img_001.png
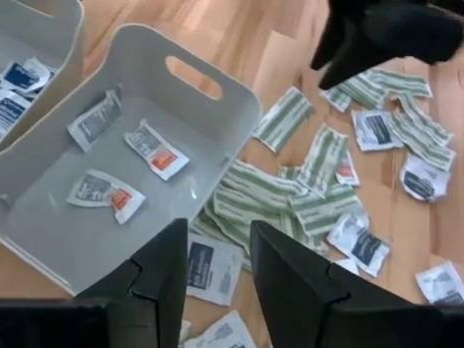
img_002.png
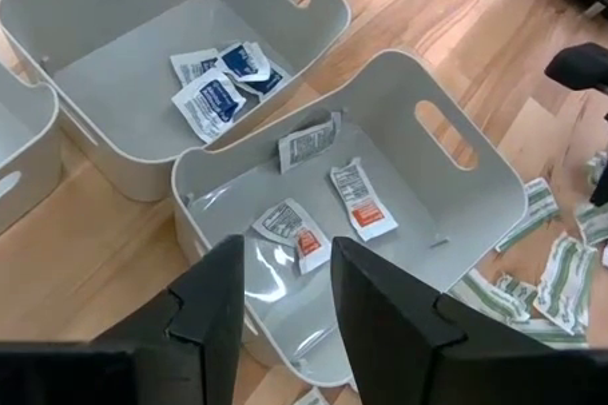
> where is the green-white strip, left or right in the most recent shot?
right
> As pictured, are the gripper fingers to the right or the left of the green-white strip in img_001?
left
